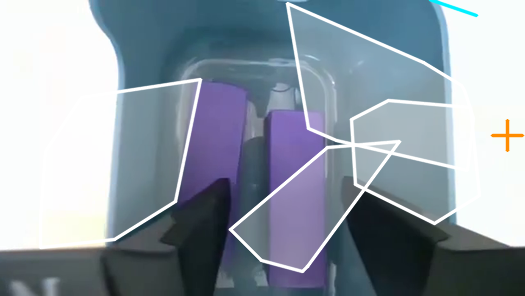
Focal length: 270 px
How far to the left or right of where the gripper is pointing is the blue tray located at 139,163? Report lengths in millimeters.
left by 55
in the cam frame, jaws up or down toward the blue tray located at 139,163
up
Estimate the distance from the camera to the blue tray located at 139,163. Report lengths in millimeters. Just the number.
96
